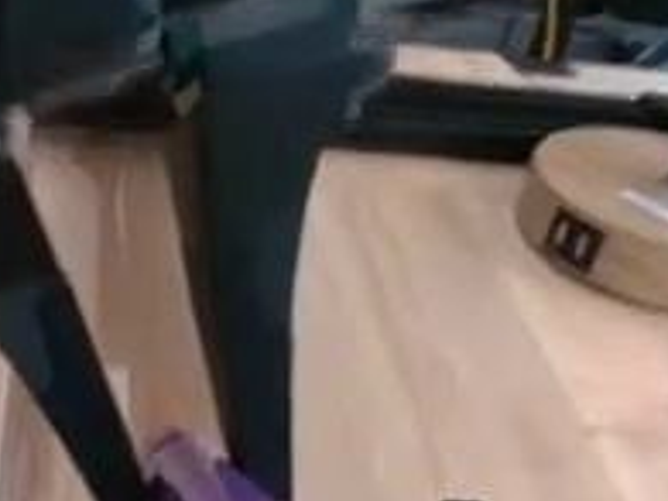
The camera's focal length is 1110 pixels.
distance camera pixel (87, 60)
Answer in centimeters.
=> 15.1
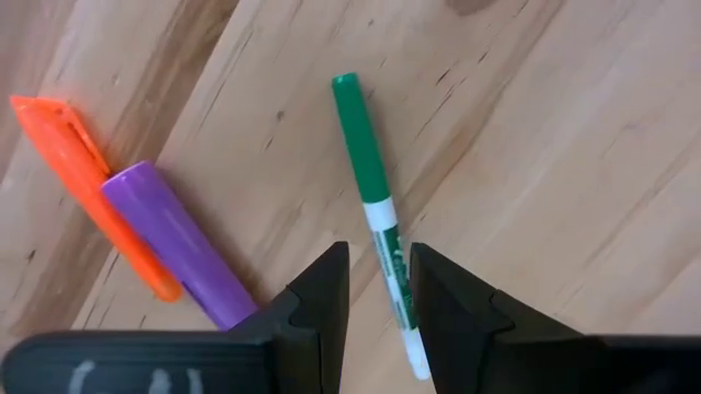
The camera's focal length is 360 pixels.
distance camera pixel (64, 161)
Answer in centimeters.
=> 11.6
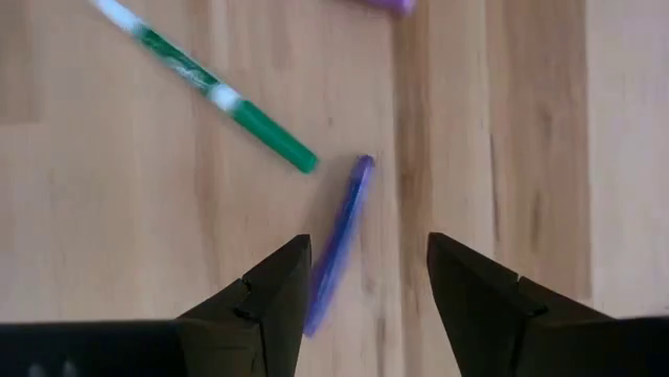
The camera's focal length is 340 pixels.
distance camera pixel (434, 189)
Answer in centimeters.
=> 15.8
